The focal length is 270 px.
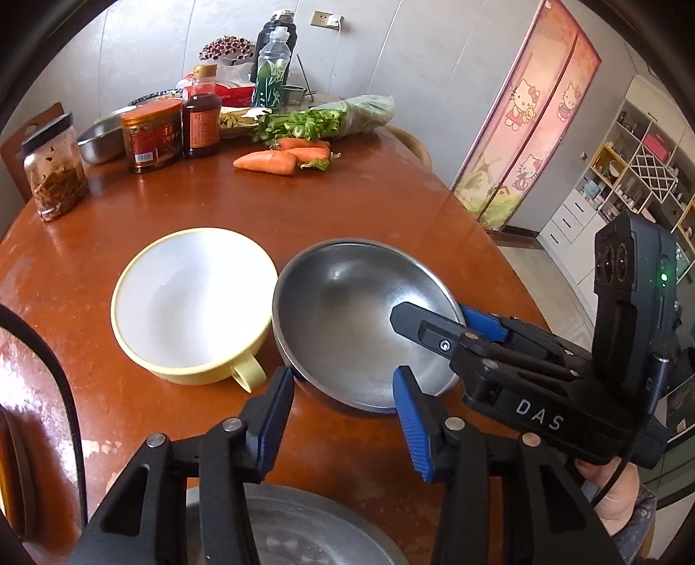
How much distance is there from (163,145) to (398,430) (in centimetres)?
44.9

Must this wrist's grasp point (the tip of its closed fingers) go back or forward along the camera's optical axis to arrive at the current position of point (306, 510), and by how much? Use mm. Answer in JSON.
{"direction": "back", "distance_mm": 33}

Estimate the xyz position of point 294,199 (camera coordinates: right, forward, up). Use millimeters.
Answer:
(-62, 303, 127)

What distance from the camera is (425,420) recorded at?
8.0 cm

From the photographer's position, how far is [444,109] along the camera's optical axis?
1.05 metres

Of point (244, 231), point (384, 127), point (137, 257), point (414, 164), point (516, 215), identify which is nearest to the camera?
point (137, 257)

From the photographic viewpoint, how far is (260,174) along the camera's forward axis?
12.72 inches

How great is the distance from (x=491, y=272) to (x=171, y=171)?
0.48m

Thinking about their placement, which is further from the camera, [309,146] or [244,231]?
[309,146]

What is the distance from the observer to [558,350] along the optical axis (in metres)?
0.12

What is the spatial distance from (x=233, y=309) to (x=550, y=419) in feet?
0.65

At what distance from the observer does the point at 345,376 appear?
0.15 meters

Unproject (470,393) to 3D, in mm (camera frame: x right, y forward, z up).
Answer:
(48, 90, -35)

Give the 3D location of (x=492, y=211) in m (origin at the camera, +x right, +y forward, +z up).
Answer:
(1.195, 1.825, 0.751)

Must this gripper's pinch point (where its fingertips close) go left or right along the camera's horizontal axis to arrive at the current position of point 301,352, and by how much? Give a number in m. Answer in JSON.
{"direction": "left", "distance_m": 0.024}

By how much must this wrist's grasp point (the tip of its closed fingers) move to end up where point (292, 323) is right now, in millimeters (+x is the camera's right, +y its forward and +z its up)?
(-29, 17, 24)

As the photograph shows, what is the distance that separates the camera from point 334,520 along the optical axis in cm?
9.7

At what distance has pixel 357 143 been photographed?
0.48m

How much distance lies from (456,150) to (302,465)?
1.70 m

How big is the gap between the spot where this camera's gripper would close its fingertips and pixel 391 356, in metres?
0.04

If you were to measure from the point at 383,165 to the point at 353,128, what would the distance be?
122mm

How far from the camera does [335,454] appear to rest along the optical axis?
6.02 inches

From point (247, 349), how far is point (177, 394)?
72 millimetres

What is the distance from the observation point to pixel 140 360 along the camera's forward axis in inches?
4.30

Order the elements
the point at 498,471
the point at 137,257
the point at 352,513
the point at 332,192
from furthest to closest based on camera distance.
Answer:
1. the point at 332,192
2. the point at 137,257
3. the point at 352,513
4. the point at 498,471

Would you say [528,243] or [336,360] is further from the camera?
[528,243]
